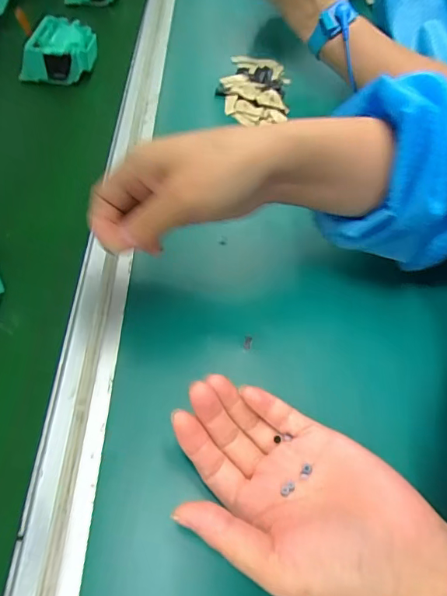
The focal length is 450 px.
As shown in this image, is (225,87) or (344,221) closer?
(344,221)

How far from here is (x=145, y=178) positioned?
0.924 feet

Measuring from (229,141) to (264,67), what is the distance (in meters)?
0.341

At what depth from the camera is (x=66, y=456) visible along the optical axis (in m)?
0.284

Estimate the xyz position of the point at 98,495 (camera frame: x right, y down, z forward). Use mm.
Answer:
(-77, 122, 275)

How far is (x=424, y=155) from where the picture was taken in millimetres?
300

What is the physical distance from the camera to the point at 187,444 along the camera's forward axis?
0.862 feet

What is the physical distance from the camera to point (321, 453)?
0.864 ft

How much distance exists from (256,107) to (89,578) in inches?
18.09

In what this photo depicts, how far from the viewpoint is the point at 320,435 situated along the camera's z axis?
0.883 ft

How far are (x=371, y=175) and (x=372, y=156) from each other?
0.013 meters

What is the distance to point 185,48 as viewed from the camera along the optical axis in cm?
60.4

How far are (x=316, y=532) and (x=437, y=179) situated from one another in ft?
0.785

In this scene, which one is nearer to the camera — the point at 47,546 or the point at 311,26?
the point at 47,546

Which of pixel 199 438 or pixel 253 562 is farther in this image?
pixel 199 438

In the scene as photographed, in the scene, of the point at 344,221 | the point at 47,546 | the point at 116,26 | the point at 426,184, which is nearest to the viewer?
the point at 47,546

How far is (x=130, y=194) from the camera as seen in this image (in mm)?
295

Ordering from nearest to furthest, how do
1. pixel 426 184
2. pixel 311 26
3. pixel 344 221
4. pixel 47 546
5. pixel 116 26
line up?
pixel 47 546 < pixel 426 184 < pixel 344 221 < pixel 311 26 < pixel 116 26

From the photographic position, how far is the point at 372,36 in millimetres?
485

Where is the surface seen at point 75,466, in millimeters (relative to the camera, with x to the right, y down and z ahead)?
(-93, 106, 280)

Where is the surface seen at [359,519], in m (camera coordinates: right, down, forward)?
(0.068, 0.110, 0.222)

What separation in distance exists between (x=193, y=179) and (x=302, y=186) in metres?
0.082

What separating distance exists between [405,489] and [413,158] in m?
0.207
